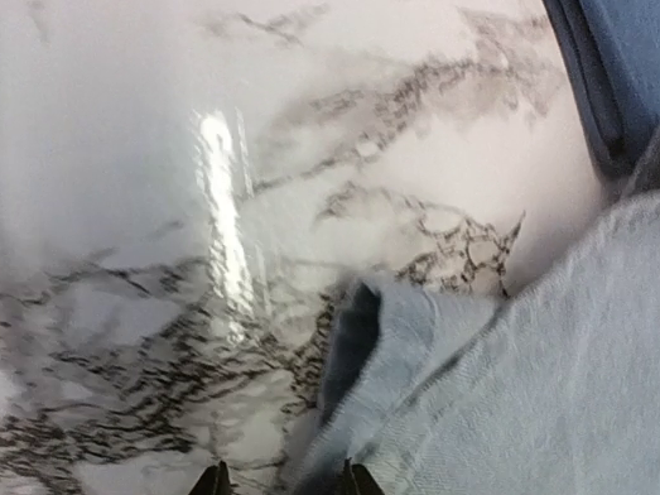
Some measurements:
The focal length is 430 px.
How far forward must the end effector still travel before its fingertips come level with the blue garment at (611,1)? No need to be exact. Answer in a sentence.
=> The remaining forward travel before the fingers are even with the blue garment at (611,1) is 3 in.
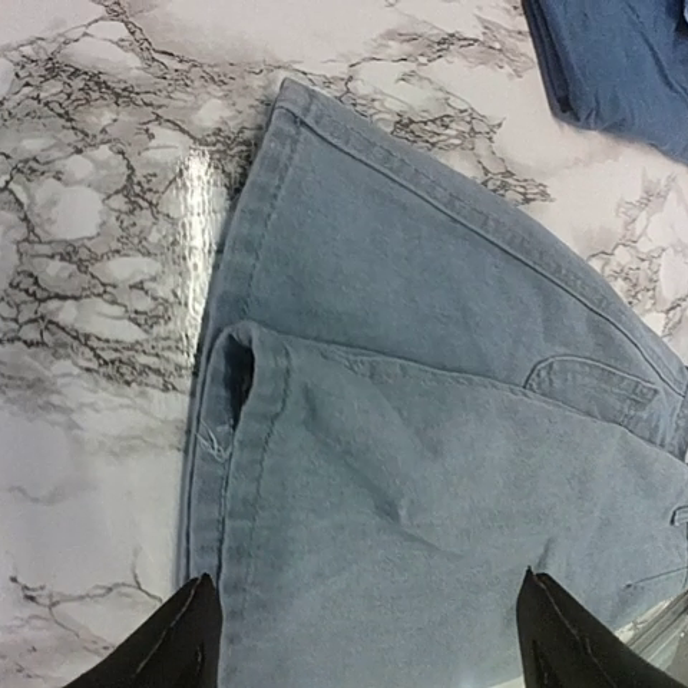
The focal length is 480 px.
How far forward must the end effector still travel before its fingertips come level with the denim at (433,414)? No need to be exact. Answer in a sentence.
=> The remaining forward travel before the fingers are even with the denim at (433,414) is 5 in.
